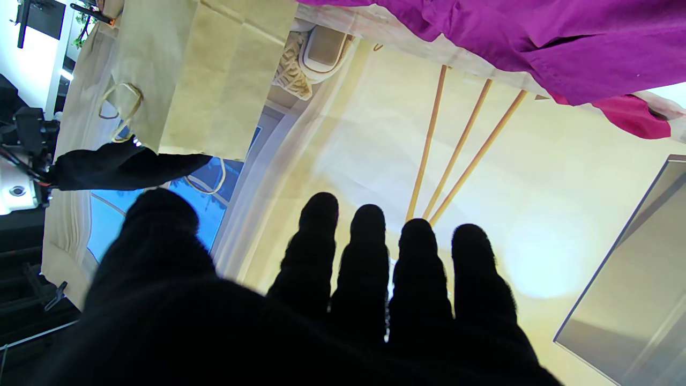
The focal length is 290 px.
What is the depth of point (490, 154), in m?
0.581
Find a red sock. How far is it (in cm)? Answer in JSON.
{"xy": [632, 114], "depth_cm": 36.5}
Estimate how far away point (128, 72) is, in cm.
35.2
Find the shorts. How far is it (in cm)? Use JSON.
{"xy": [514, 49], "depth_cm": 32.2}
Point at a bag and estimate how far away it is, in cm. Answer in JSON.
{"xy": [203, 75], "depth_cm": 30.2}
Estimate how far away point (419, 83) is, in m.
0.642
